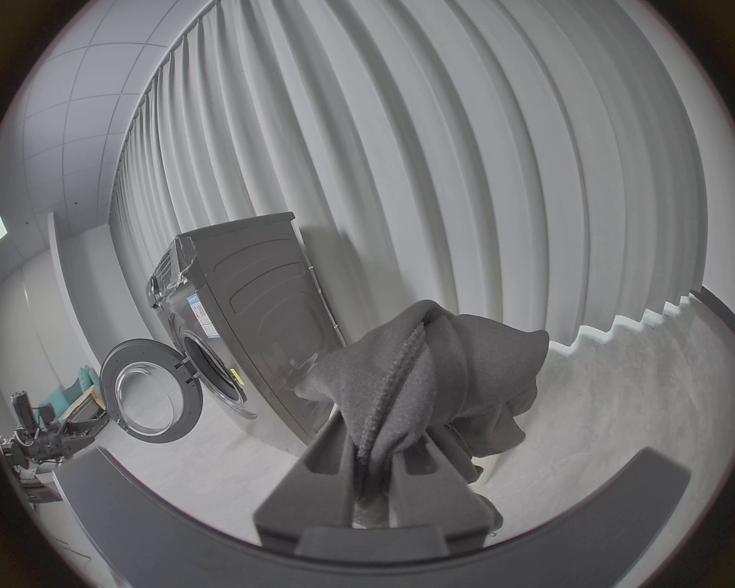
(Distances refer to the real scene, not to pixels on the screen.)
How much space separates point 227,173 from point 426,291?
1140mm

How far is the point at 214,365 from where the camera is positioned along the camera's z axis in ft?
2.210

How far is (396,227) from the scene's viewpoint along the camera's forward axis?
74.5 cm

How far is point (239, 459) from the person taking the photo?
0.652 meters

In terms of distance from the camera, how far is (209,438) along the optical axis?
0.786 m

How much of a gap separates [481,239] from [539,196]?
26.7cm

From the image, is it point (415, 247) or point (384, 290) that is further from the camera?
point (384, 290)

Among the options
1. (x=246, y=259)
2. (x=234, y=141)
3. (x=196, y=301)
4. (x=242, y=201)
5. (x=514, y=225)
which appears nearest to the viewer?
(x=196, y=301)

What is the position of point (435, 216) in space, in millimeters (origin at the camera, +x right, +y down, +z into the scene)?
(243, -277, 666)

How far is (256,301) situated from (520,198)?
864 mm

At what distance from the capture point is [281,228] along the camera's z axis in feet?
1.959

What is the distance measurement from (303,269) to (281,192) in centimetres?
44.4

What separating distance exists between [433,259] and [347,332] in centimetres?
50.7

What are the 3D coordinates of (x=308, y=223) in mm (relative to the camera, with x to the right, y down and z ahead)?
(-245, -288, 775)

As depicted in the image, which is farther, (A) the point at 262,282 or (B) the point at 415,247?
(B) the point at 415,247

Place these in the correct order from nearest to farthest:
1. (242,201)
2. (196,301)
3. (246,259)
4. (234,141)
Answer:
(196,301) < (246,259) < (234,141) < (242,201)

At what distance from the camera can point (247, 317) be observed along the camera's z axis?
44.4cm

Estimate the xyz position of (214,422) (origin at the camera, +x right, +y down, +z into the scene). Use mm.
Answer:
(-961, 805, 910)

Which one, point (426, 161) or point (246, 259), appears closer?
point (246, 259)

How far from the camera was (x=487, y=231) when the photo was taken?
609mm

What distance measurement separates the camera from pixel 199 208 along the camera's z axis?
0.953 metres

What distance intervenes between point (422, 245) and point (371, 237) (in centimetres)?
19.8

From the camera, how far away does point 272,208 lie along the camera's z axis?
2.679ft
